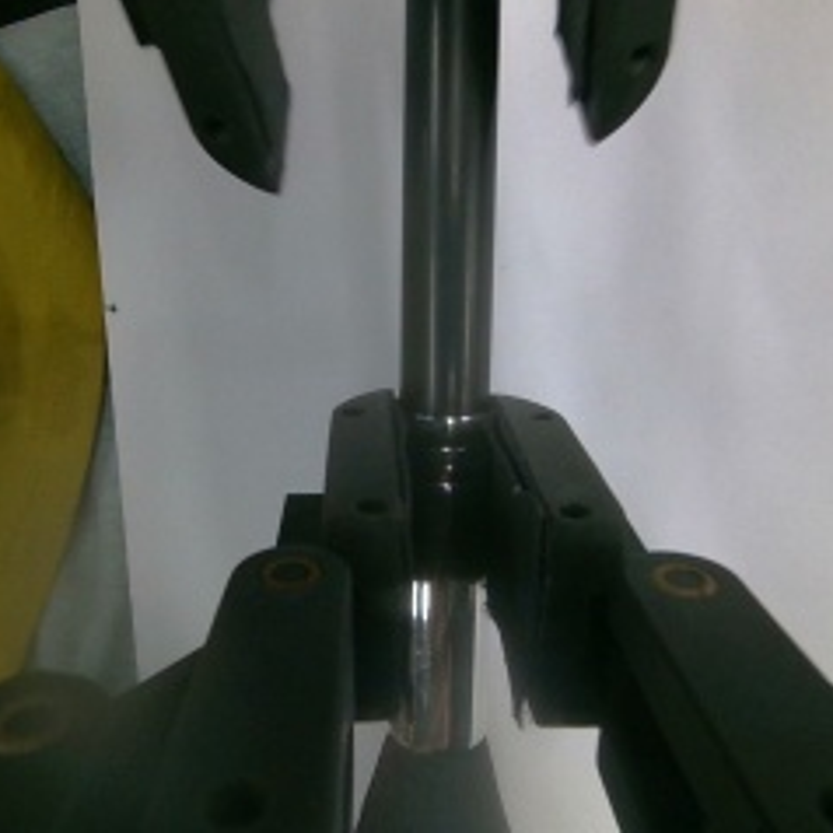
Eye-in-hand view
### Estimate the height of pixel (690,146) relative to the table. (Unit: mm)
0 mm

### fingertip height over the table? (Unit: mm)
55 mm

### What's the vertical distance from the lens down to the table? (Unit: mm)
168 mm

